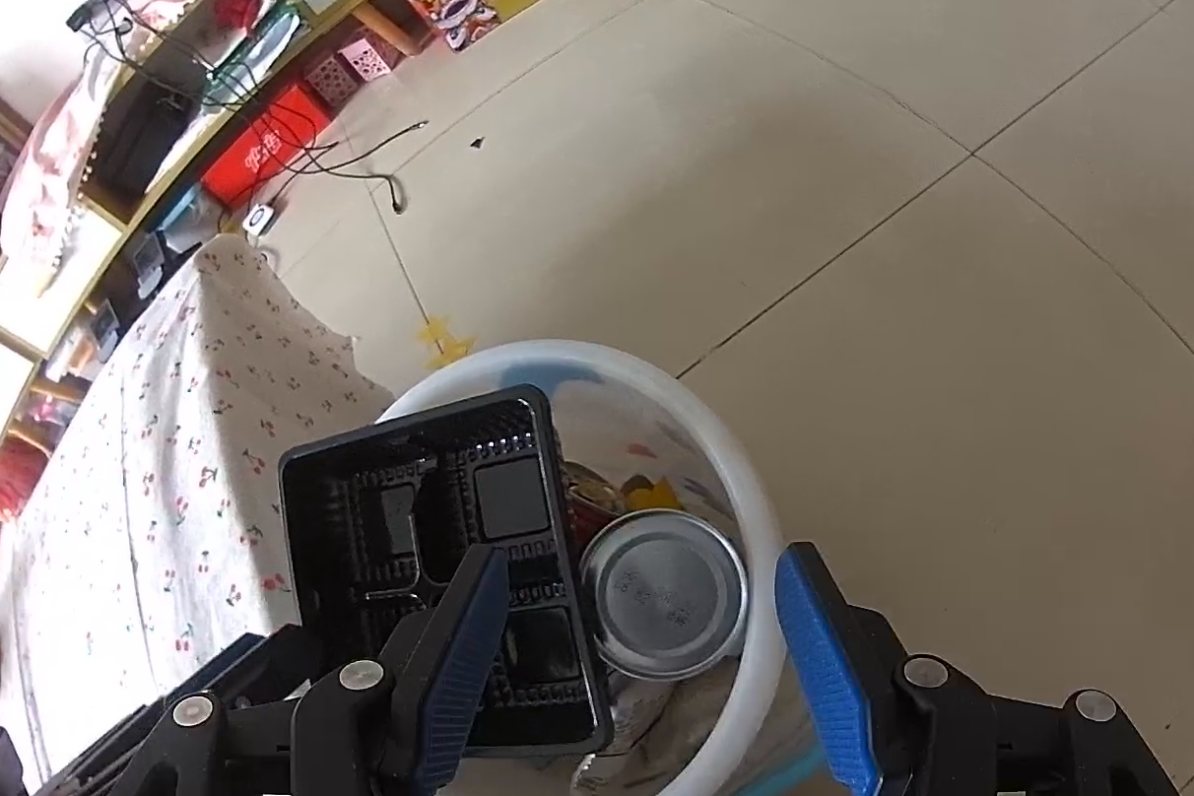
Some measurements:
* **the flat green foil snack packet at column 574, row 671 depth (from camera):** Not in this picture.
